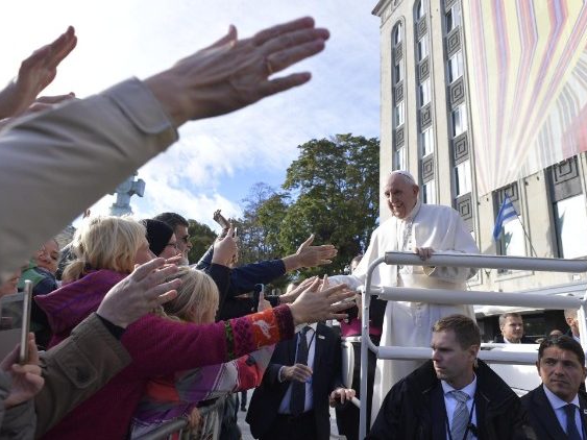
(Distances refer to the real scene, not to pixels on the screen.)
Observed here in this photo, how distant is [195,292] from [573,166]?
16227 millimetres

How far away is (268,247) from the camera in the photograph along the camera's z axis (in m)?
29.3

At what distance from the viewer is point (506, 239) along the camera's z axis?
1755 centimetres

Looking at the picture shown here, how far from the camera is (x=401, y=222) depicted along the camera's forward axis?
393 centimetres

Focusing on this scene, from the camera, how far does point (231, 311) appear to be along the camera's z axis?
3422 mm

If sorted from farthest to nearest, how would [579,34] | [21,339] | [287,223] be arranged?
[287,223] → [579,34] → [21,339]

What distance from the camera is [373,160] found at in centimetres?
2846

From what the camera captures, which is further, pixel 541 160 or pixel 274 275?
pixel 541 160

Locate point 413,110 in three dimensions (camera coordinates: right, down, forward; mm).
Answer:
(6404, -5865, 24962)

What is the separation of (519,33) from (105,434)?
17.4m

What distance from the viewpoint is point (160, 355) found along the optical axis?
1680mm

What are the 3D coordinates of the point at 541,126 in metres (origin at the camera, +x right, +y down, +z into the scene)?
(7.60, -2.86, 14.25)

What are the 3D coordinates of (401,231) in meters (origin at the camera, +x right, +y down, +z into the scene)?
(0.90, 0.10, 3.89)

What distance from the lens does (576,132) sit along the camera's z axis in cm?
1331

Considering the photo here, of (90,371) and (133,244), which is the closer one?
(90,371)

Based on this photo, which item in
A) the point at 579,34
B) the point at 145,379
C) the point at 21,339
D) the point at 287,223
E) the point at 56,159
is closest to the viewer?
the point at 56,159

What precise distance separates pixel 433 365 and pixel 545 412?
0.75 meters

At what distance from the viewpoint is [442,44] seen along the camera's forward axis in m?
23.4

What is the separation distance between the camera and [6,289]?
168cm

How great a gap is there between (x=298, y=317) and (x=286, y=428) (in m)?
2.64

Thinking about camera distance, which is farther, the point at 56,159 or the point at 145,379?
the point at 145,379

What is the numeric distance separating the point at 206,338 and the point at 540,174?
681 inches

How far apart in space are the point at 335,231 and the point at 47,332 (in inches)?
933
